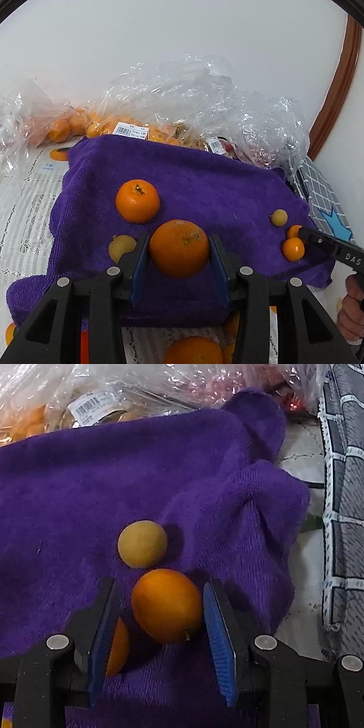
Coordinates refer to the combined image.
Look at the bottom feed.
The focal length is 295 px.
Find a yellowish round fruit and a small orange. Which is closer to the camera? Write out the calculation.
Yellowish round fruit: pixel (142, 543), depth ≈ 15.3 cm
Small orange: pixel (168, 605), depth ≈ 11.7 cm
Comparison: 11.7 < 15.3
Answer: small orange
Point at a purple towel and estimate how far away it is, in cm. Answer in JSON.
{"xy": [60, 498], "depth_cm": 22.8}
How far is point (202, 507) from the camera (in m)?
0.156
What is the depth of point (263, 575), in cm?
11.3
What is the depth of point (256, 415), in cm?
20.5
